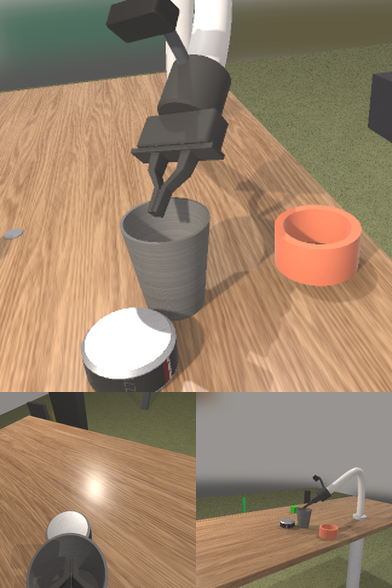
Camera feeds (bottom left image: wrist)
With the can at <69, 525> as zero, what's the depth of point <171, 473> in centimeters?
12.8 centimetres

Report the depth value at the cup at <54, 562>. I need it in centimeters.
19.8 centimetres

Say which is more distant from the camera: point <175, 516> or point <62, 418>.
point <62, 418>

